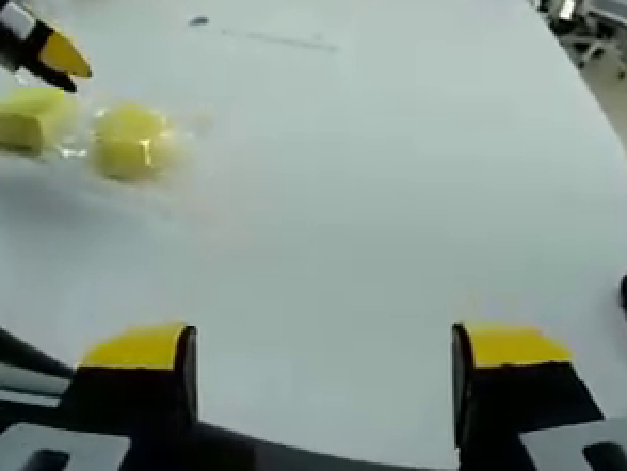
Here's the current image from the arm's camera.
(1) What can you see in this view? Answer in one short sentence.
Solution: I can see two yellow items that seem to be in clear wrapping, a white table, my own gripper's fingers, and another yellow-tipped gripper at the upper left.
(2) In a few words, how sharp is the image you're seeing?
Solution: Somewhat blurry and soft
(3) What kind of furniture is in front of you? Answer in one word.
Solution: Table
(4) Distance of pixel x=229, y=79 from the lens in m? Digits only.
Solution: 0.555
(5) how far between the table near x=363, y=160 and pixel x=276, y=135
Answer in m. Digits only.
Solution: 0.100
(6) Looking at this photo, is pixel x=276, y=135 farther from the camera than pixel x=263, y=199? Return a boolean.
Solution: True
